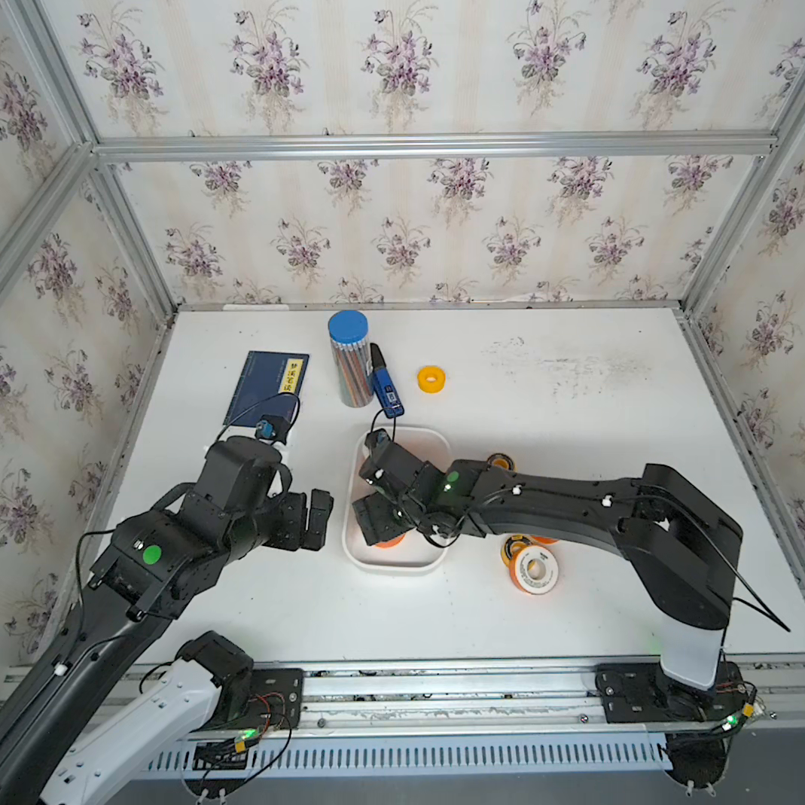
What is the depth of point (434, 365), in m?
1.132
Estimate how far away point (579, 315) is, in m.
1.240
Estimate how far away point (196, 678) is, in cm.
62.3
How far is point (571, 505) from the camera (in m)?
0.528
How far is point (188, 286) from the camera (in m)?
1.229
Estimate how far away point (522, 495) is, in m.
0.569
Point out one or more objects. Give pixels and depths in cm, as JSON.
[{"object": "blue-lidded pencil tube", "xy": [349, 330], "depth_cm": 93.5}, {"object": "blue stapler", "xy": [391, 404], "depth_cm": 102.8}, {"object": "yellow tape roll", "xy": [431, 379], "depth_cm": 109.8}, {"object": "aluminium front rail", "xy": [492, 700], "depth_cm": 76.2}]
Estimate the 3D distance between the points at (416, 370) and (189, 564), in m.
0.698
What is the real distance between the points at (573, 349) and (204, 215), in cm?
80.4
